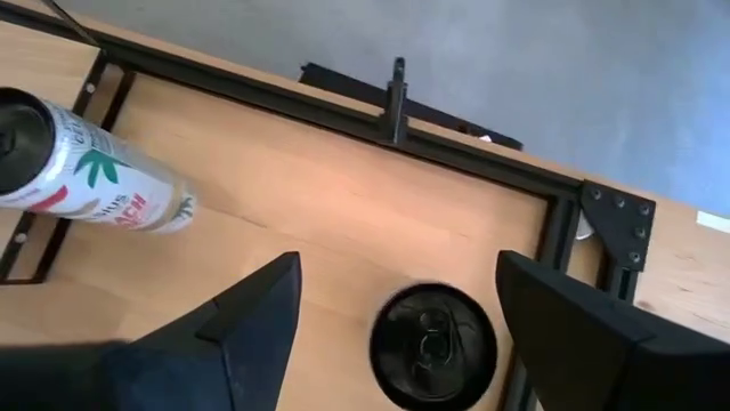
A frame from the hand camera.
In three-dimensional space, how far apart are point (345, 260) and point (102, 257)?
Roughly 21.0 centimetres in a straight line.
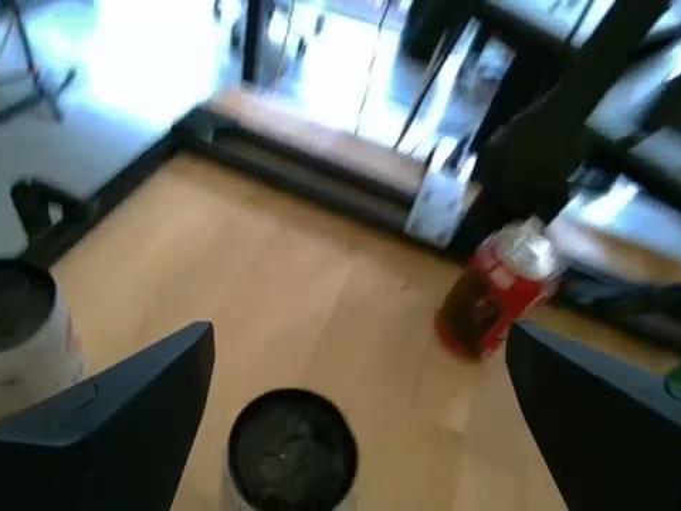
In three-dimensional space, how far apart are point (356, 198) and point (260, 314)?
Roughly 19.3 centimetres in a straight line.
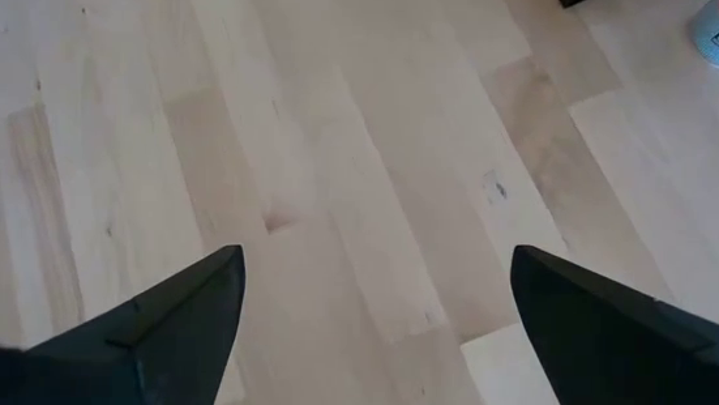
In three-dimensional space, how far apart are point (568, 131) and point (662, 268)?
Roughly 10.9 centimetres in a straight line.
